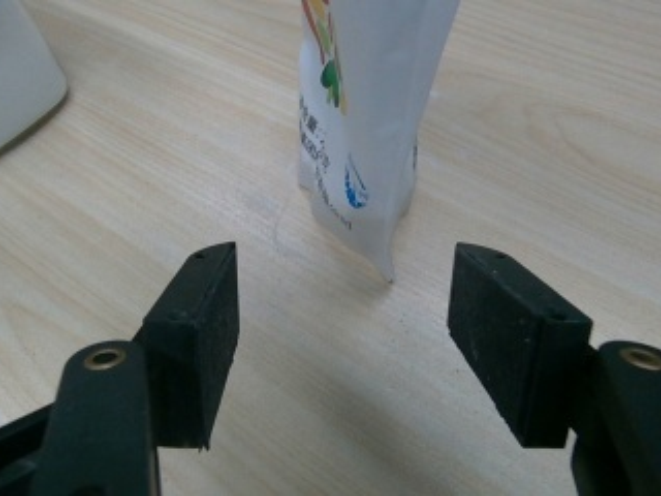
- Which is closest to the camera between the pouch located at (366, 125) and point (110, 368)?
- point (110, 368)
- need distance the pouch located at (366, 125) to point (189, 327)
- around 6.1 cm
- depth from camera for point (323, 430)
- around 13.3 cm
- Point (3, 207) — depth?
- around 17.3 cm
